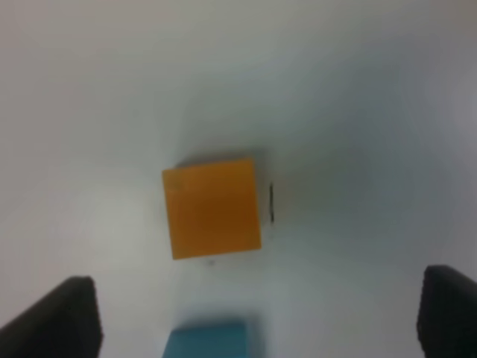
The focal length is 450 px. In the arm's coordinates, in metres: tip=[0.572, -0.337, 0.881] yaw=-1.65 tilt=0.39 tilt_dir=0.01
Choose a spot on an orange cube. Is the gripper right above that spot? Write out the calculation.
Orange cube: at (214, 208)
Where the gripper would land: (245, 247)
Error right in the picture ≈ -0.013 m
Error up in the picture ≈ 0.017 m
Picture right, in the arm's axes = (cos(yaw), sin(yaw)) = (cos(-1.65), sin(-1.65)) = (-0.079, -0.997)
Picture up, in the arm's axes = (-sin(yaw), cos(yaw)) = (0.997, -0.079)
Move = error right × picture right + error up × picture up = -0.013 × (-0.079, -0.997) + 0.017 × (0.997, -0.079) = (0.018, 0.012) m
Target = tip + move = (0.572, -0.337) + (0.018, 0.012) = (0.590, -0.325) m
Length of the move = √(0.018² + 0.012²) = 0.022 m
Lined up (within 0.02 m)? 0.022 ≥ 0.02, so no
